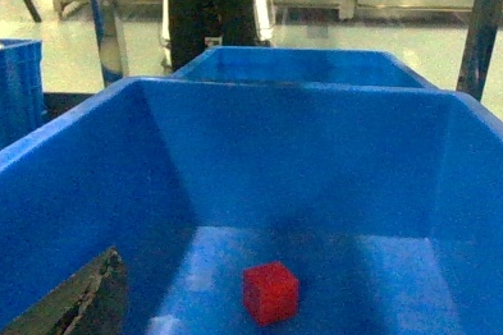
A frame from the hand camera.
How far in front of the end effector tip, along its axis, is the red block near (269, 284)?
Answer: 23.9 cm.
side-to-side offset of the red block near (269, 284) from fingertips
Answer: Left 3.1 cm.
